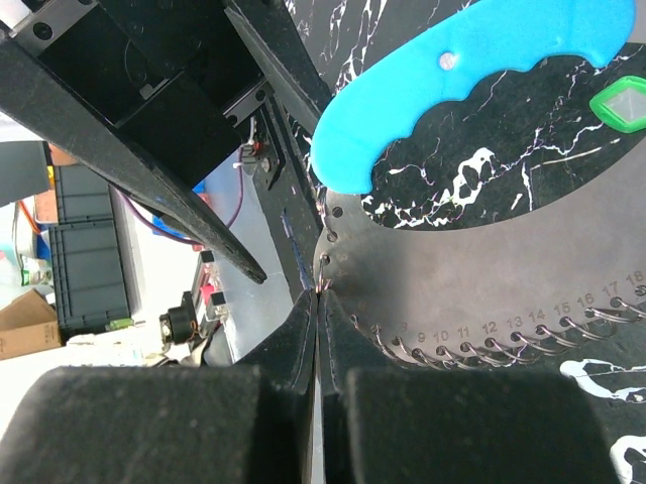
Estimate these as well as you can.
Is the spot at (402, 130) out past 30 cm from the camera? No
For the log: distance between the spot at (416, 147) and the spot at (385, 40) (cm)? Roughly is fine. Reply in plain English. 9 cm or so.
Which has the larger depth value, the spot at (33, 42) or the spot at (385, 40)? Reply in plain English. Farther: the spot at (385, 40)
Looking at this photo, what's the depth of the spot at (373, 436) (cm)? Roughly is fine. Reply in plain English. Somewhere near 3 cm.
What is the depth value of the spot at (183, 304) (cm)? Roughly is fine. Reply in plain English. The camera is 116 cm from the spot at (183, 304).
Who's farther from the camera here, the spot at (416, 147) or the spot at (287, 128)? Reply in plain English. My answer is the spot at (287, 128).
